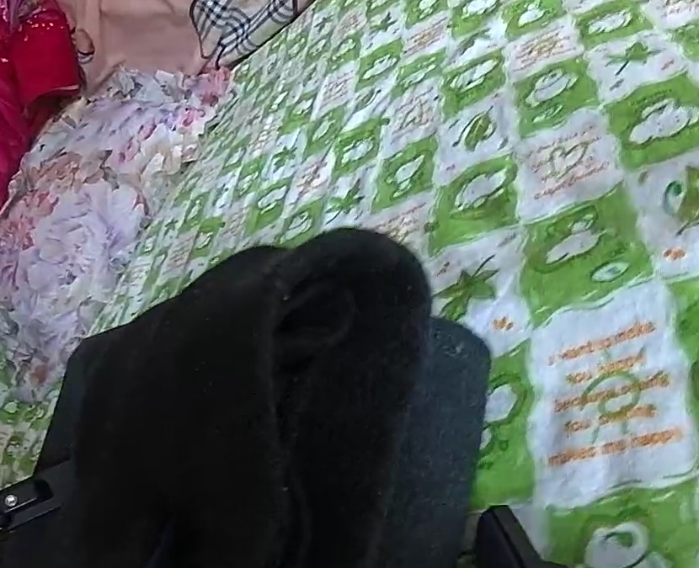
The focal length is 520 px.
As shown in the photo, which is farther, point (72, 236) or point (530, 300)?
point (72, 236)

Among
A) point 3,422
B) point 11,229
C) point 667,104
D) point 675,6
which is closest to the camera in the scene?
point 667,104

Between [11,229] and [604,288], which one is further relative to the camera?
[11,229]

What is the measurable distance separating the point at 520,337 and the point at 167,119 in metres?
0.588

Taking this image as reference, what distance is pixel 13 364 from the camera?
0.548 m

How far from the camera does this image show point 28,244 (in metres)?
0.538

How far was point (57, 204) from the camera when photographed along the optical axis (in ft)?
1.840

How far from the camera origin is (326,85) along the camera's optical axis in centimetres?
39.2

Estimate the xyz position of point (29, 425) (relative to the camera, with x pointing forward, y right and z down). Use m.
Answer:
(0.492, -0.364, 0.146)

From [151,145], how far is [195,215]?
0.215 meters

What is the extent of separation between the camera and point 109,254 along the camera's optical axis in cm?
55.5

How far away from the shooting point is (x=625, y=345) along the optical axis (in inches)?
4.53

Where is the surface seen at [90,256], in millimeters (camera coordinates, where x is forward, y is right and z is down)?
(544, -294, -41)

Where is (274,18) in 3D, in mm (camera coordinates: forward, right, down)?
(539, -82, -310)

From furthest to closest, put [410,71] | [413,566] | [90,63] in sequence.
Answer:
[90,63] > [410,71] > [413,566]

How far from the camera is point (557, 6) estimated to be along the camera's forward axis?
0.252m

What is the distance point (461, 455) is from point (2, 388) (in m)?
0.625

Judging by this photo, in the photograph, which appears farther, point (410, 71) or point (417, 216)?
point (410, 71)

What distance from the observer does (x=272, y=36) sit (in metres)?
0.573

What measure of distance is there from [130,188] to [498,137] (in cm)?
48.7

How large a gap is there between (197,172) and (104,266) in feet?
0.529

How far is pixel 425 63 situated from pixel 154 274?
11.32 inches

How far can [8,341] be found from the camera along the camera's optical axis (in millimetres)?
552
